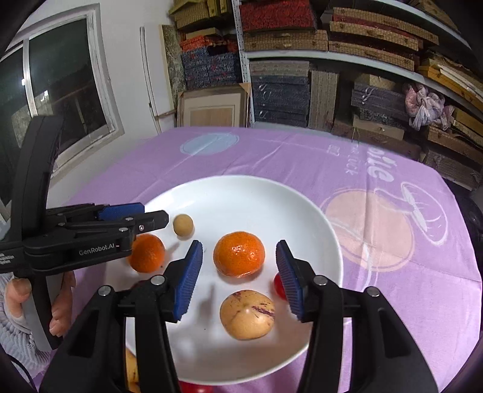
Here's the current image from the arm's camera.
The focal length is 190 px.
If the arm must approach the tomato at (x=275, y=283) from the side without crossing over the orange-yellow fruit at (x=146, y=258) in the image, should it come from the left or right?
Right

With x set to the orange-yellow fruit at (x=146, y=258)'s center column, would img[:, :x] contain the tomato at (x=275, y=283)'s center?
No

